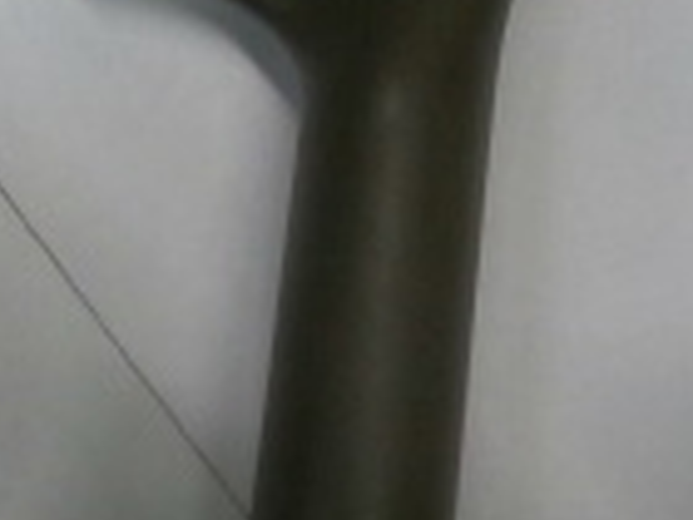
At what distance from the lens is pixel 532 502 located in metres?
0.110

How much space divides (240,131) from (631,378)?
4.9 centimetres

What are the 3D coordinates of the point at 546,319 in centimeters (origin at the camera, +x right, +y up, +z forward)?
(2.1, -0.6, 11.4)

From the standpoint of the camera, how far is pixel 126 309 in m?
0.114

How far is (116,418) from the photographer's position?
0.111 meters

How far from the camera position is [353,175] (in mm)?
104

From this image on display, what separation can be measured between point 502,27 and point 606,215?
0.89 inches

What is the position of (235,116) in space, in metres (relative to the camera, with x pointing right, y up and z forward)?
(-0.012, 0.015, 0.118)

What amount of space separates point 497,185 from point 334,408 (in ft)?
0.111

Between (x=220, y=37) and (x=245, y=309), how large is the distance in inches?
1.19

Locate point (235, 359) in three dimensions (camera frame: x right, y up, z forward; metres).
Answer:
(-0.012, -0.011, 0.113)

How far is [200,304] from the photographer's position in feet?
0.374

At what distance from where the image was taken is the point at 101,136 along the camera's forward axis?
118 millimetres

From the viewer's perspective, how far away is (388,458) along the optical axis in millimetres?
96

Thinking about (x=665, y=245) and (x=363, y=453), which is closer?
(x=363, y=453)

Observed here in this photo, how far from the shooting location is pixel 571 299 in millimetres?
114

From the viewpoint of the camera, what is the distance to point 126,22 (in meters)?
0.120

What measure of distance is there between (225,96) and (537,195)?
0.035 m
